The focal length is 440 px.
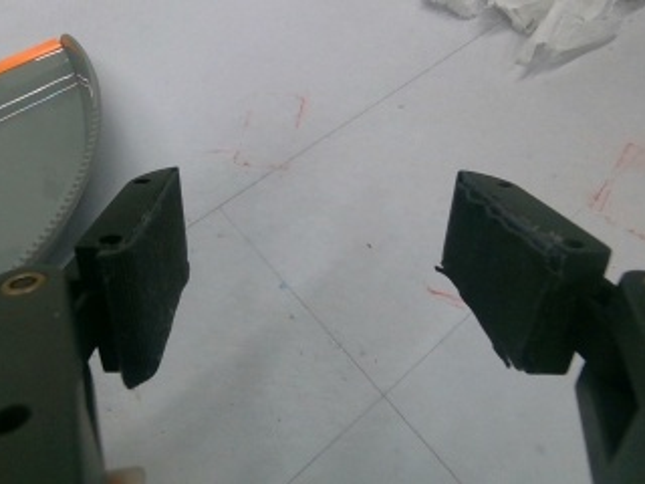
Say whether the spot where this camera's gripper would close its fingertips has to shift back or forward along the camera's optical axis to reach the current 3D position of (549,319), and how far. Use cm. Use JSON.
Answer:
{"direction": "back", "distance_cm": 2.9}

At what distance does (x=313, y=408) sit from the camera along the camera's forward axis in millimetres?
140

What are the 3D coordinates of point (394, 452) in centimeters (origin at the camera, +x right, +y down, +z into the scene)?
(2.2, 6.4, 13.5)

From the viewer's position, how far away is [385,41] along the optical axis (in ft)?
0.729

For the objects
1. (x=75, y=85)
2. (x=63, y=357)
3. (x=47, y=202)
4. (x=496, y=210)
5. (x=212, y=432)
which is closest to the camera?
(x=63, y=357)

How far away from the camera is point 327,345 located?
0.149m

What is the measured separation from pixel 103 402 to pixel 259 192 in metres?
0.095

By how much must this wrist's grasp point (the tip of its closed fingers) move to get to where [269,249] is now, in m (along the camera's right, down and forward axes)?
(-0.017, 0.007, 0.058)

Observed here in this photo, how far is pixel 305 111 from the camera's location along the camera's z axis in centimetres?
20.0

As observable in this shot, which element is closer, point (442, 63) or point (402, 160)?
point (402, 160)

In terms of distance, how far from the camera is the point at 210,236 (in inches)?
6.58

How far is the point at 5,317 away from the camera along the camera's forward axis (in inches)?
2.58

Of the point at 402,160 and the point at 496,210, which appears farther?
the point at 402,160

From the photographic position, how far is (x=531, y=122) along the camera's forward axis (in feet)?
0.652

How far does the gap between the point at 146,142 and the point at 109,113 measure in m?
0.026

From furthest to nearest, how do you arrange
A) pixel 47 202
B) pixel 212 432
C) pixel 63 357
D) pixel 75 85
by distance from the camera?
pixel 75 85 > pixel 47 202 > pixel 212 432 > pixel 63 357

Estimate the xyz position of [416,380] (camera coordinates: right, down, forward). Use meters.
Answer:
(0.030, 0.045, 0.145)

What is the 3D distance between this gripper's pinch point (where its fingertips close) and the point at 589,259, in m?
0.058

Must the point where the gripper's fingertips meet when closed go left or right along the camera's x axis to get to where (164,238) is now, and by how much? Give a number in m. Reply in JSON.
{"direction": "left", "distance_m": 0.032}

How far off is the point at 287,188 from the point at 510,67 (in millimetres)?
126

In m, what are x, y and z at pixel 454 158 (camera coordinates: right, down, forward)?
(0.055, -0.035, 0.189)

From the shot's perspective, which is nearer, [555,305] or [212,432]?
[555,305]

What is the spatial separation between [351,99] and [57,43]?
0.493 ft

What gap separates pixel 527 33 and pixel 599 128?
65mm

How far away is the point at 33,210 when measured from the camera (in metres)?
0.168

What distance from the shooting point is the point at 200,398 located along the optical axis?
139mm

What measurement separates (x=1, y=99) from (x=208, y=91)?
9.7 centimetres
